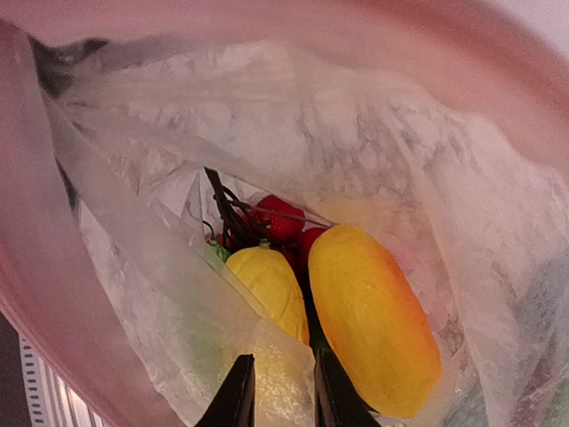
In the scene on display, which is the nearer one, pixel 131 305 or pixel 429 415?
pixel 429 415

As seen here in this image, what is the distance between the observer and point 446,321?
262 mm

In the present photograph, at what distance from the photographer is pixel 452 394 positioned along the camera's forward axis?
0.232m

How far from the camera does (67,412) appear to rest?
243 mm

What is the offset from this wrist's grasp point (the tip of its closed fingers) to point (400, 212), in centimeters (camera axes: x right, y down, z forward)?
(12.7, -5.0, 21.3)

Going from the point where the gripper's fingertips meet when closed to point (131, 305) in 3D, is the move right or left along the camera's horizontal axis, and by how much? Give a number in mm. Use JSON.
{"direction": "left", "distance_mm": 157}

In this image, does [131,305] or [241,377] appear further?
[131,305]

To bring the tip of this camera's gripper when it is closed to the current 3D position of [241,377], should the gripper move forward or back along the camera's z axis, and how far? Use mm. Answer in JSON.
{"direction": "back", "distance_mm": 17}

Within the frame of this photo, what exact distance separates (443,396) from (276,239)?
229 mm

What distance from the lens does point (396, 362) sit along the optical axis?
0.148 metres

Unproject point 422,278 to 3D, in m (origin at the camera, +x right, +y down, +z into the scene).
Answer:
(0.147, 0.069, 0.282)

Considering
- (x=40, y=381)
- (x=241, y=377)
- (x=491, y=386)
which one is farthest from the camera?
(x=40, y=381)

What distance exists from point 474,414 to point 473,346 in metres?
0.072

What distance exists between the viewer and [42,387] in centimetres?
25.4

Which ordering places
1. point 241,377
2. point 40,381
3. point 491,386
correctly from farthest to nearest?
point 40,381 > point 491,386 > point 241,377

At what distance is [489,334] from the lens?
0.813ft

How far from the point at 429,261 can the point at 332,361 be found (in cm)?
24.9

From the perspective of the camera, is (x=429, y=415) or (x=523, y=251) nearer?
(x=429, y=415)

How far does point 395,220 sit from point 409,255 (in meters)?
0.040

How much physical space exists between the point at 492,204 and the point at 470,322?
0.450 feet

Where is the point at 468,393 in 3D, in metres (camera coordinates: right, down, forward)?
(0.191, 0.183, 0.229)

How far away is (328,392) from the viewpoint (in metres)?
0.069

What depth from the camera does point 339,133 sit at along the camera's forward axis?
1.001ft

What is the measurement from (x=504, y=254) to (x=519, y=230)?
42 mm

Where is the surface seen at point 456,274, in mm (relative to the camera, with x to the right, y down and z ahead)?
(186, 66, 278)

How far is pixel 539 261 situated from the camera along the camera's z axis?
27.1 centimetres

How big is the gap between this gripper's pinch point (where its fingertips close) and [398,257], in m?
0.234
